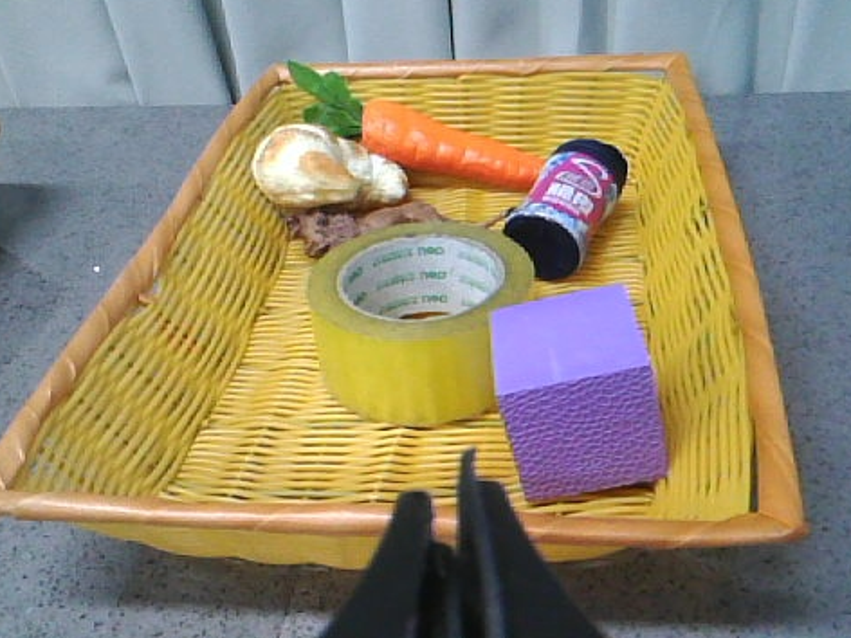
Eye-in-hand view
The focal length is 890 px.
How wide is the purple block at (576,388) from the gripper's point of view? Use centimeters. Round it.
6 cm.
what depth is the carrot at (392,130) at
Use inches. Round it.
23 in.
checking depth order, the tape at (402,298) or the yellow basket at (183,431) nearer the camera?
The yellow basket.
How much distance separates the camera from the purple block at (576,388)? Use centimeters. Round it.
33 cm.
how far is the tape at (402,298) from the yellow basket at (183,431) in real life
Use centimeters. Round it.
13 cm.
